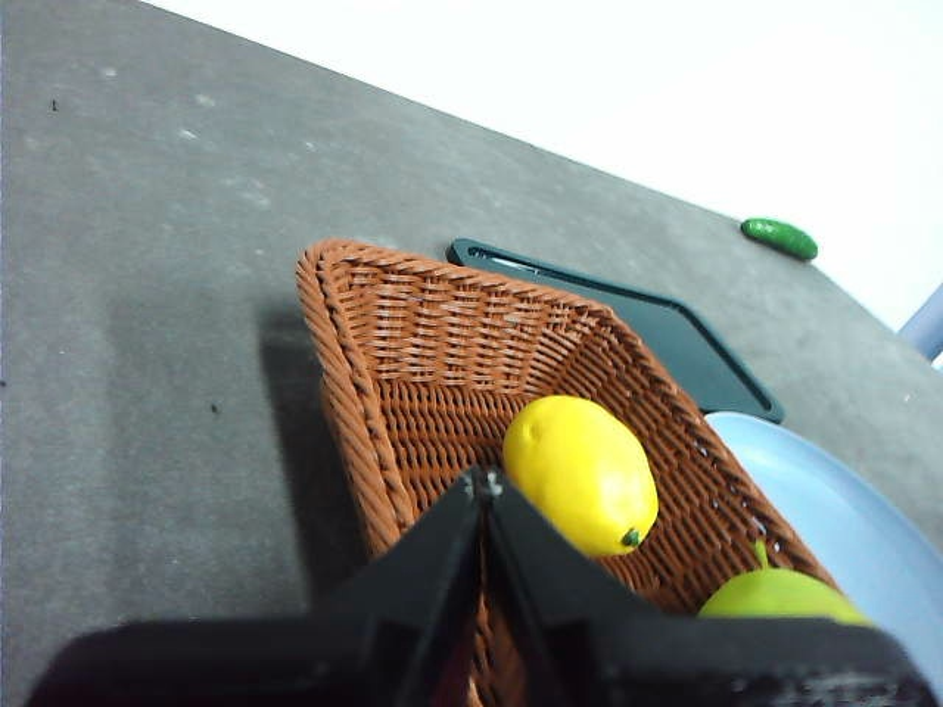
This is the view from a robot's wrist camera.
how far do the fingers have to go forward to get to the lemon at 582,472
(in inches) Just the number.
4.2
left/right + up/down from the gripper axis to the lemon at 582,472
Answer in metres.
right: 0.038; down: 0.058
